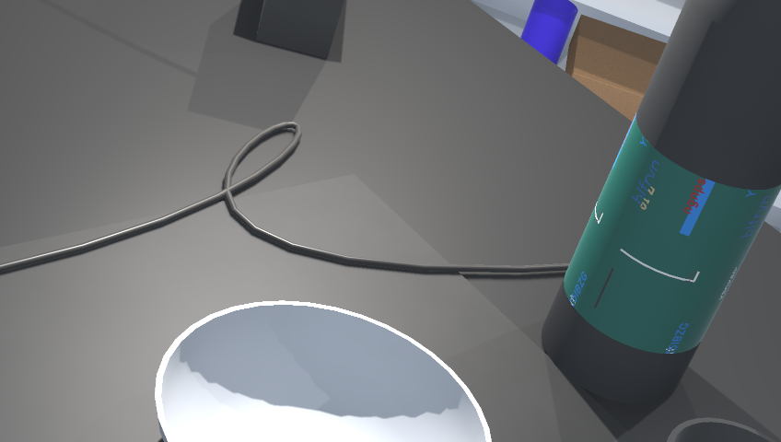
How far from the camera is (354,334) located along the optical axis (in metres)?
0.74

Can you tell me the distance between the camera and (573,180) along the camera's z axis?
1017mm

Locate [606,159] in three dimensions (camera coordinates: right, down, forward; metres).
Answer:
(0.163, -0.046, 1.058)

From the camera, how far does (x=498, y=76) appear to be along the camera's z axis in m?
1.12

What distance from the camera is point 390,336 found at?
738 mm

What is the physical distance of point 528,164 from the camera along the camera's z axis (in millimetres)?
1018

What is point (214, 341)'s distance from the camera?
709 mm

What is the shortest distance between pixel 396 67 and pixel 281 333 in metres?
0.40

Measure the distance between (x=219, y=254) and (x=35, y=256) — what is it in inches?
4.29

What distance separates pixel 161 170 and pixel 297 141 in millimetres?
105

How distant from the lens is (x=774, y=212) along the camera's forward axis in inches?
92.94

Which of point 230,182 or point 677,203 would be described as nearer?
point 677,203

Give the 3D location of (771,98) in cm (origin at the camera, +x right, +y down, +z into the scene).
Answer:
(19.0, -6.1, 70.2)

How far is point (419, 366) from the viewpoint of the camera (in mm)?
733

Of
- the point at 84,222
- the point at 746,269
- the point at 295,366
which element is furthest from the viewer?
the point at 746,269

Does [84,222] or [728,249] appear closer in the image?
[728,249]

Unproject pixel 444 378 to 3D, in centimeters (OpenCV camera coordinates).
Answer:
(2.8, 8.1, 72.4)

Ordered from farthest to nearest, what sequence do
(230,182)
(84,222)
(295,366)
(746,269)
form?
(746,269) > (230,182) > (84,222) > (295,366)

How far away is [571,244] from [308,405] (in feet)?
0.93

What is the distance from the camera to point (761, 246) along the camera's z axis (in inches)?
40.01

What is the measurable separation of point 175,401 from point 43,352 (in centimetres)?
8.5

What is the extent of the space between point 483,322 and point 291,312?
152 millimetres
